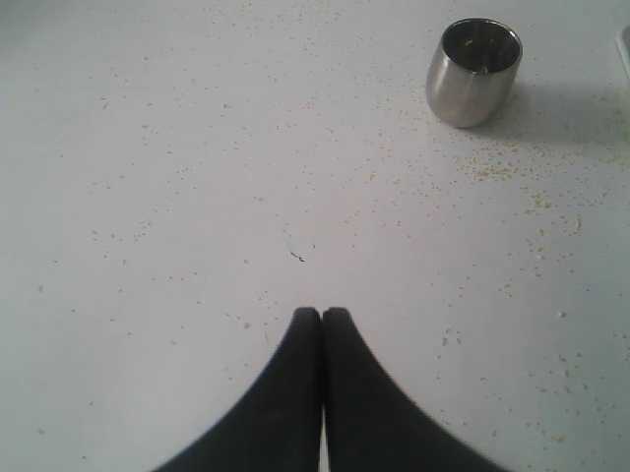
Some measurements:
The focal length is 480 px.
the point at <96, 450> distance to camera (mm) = 333
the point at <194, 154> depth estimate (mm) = 455
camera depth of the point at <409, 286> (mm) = 385
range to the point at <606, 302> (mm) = 374
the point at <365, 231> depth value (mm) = 410
